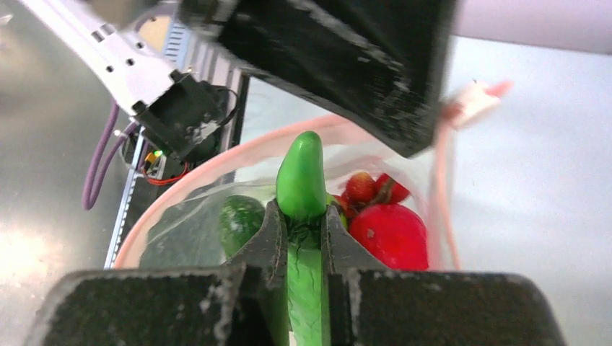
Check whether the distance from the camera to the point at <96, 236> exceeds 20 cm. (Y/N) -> Y.
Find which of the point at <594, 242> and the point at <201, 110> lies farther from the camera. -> The point at <594, 242>.
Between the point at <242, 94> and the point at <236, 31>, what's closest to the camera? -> The point at <236, 31>.
